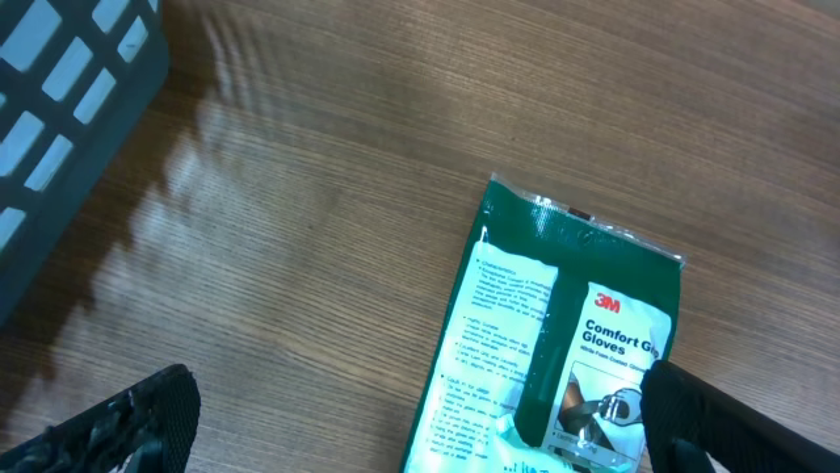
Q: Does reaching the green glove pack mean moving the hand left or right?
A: Right
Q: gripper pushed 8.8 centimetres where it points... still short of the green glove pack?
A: Yes
